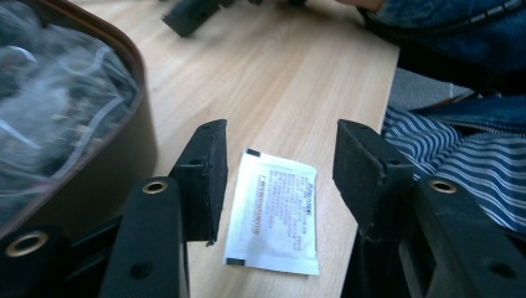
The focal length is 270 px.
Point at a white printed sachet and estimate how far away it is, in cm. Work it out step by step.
Position in the image: (273, 215)
Endpoints: (270, 270), (286, 159)
Apparent size = sqrt((286 - 270)^2 + (270 - 159)^2) = 112 px
Actual size ≈ 6.9 cm
Distance from the camera = focal length * actual size / apparent size = 270 * 6.9 / 112 = 16.6 cm
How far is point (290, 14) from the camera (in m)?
0.273
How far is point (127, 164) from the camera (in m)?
0.115
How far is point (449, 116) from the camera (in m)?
0.276
